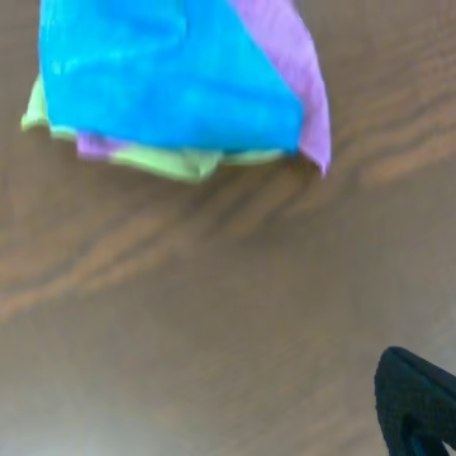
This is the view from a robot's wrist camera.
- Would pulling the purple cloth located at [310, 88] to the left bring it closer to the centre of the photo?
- yes
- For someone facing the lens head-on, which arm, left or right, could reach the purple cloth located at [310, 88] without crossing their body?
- left
